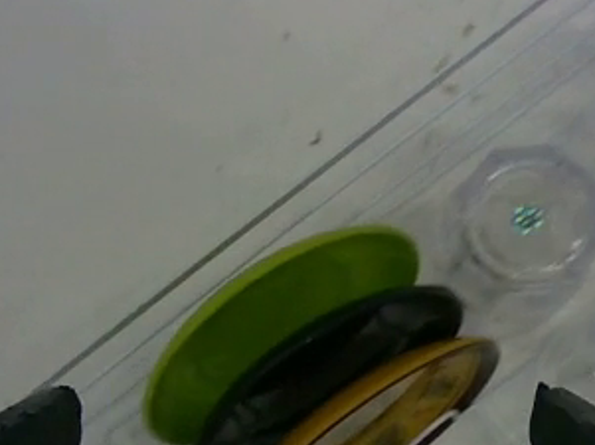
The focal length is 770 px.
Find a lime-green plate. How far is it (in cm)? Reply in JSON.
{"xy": [335, 269], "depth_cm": 30.9}
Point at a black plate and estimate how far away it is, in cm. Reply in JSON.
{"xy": [339, 349], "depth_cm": 29.7}
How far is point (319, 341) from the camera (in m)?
0.29
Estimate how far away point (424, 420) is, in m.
0.40
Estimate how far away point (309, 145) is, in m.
0.45
